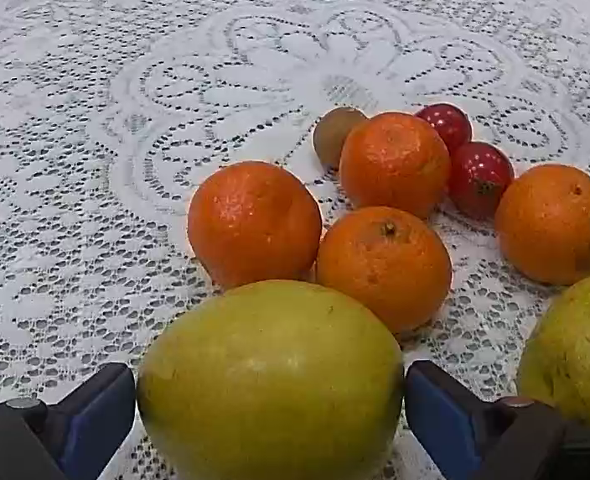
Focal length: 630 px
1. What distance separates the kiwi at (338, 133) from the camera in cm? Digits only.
26.1
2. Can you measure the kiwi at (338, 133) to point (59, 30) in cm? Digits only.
22.5
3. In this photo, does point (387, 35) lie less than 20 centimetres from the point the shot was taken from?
No
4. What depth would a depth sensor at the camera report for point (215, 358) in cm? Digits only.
11.9
